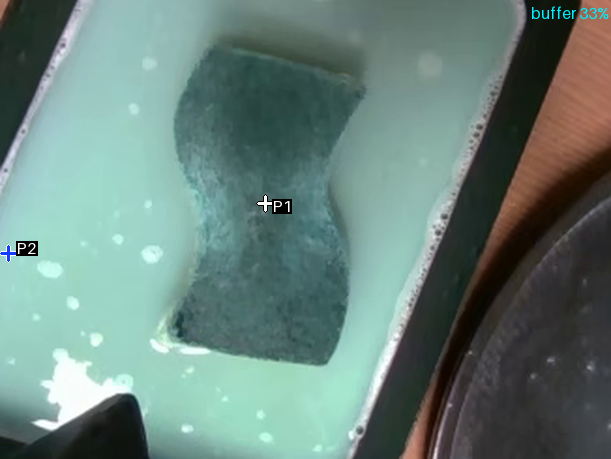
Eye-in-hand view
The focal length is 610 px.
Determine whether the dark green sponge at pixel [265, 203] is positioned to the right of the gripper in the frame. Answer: Nope
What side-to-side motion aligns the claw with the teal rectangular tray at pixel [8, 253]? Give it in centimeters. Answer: Left: 14.4 cm
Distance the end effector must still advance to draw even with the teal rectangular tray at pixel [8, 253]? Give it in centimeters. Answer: 13.0 cm
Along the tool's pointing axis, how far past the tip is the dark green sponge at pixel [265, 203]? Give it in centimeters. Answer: 13.5 cm
